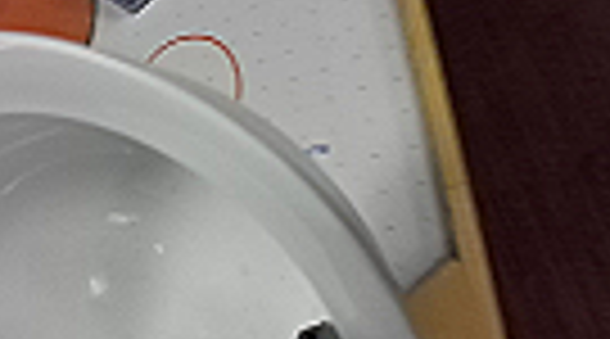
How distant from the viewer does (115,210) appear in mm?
155

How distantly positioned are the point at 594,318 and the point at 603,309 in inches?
1.00

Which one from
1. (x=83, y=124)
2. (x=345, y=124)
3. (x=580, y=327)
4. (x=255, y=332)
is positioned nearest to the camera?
(x=83, y=124)

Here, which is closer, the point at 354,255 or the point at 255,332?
the point at 354,255

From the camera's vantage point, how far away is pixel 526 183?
95.1 cm

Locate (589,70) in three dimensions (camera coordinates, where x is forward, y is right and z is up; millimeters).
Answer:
(962, 651, 229)

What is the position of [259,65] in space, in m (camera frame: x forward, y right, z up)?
(0.338, -0.038, 0.087)

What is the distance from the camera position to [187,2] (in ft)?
1.291

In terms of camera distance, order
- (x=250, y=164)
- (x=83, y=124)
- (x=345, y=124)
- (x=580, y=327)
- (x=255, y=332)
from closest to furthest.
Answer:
(x=250, y=164) < (x=83, y=124) < (x=255, y=332) < (x=345, y=124) < (x=580, y=327)

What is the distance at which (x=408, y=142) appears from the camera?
0.907ft

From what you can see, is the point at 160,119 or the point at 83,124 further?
the point at 83,124

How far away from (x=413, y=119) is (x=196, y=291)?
18.6cm

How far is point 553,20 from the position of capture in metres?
1.018

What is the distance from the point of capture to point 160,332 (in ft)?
0.531

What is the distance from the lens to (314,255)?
0.311 ft

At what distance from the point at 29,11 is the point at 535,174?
99.3cm

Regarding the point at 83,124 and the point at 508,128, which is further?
the point at 508,128

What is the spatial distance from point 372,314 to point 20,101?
0.101 m

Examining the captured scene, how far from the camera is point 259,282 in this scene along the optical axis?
15.2cm

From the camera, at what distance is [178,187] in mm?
150

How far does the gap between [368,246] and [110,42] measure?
426mm

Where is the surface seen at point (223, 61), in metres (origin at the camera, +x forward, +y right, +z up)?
(0.352, -0.071, 0.095)

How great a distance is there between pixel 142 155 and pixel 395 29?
22.7cm
